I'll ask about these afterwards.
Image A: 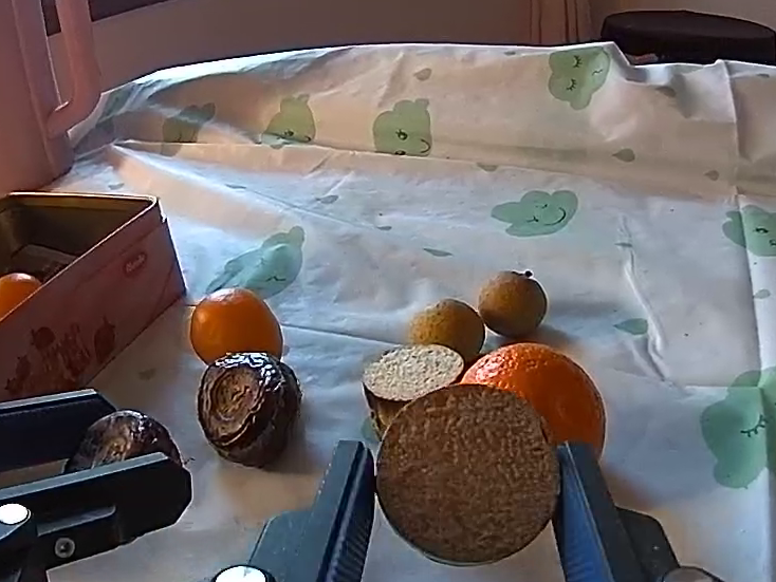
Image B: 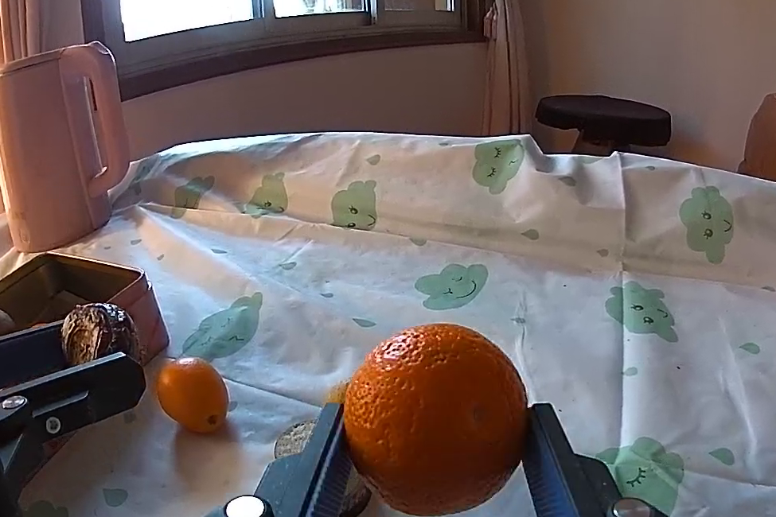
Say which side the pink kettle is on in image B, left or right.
left

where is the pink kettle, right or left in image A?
left

